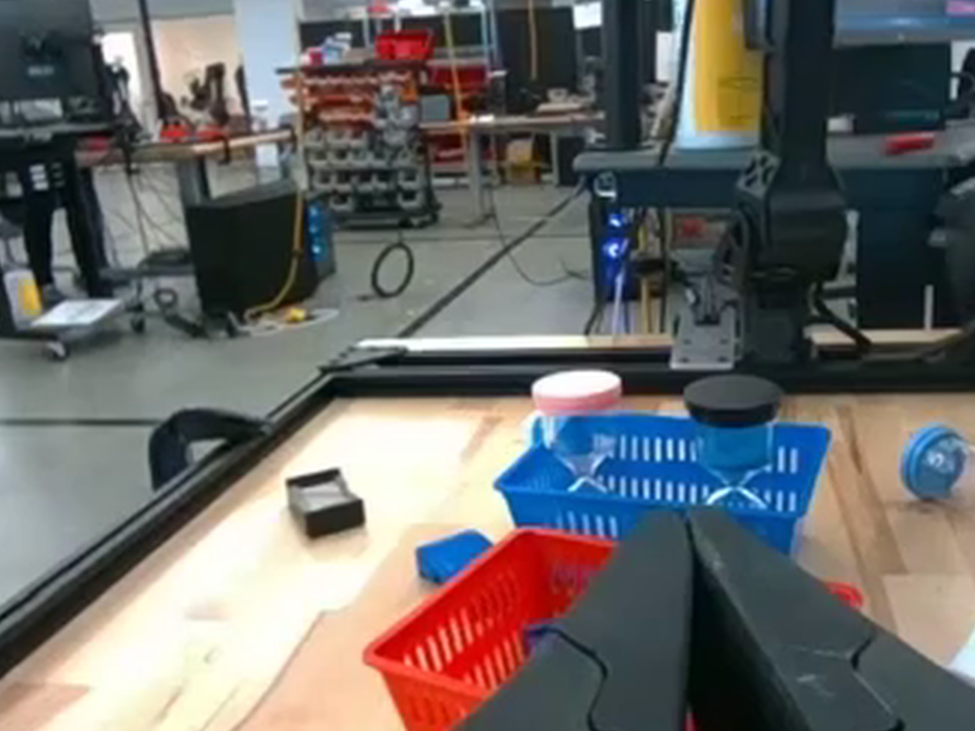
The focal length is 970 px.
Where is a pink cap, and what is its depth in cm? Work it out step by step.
Pixel: (572, 393)
Endpoints: (533, 392), (619, 392)
Span in pixels = 619 - 533 = 86 px
Actual span ≈ 4.2 cm
Depth = focal length × actual span / span in pixels = 970 × 4.2 / 86 = 47.4 cm
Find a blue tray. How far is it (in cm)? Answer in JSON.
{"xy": [652, 476], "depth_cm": 47.1}
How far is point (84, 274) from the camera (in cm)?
438.0
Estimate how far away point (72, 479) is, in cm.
281.4
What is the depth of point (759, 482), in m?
0.47
